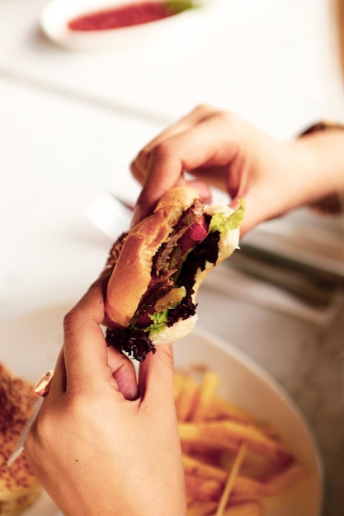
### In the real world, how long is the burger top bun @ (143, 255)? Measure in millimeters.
73

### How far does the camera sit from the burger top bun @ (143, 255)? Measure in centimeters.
45.9

